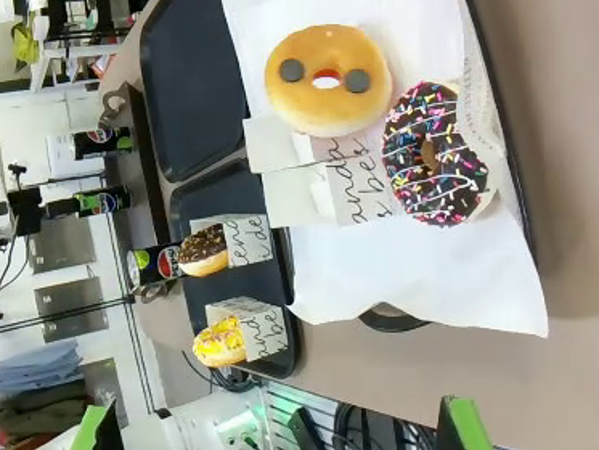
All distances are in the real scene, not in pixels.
How far is the point at <150, 116> to the point at <328, 298>?
Answer:
55.9 centimetres
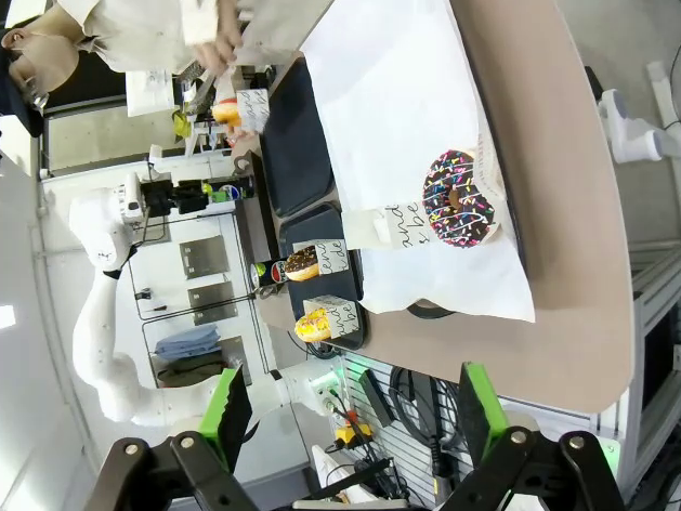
How far is the point at <462, 28> to the point at <15, 355>?
Answer:
331.6 centimetres
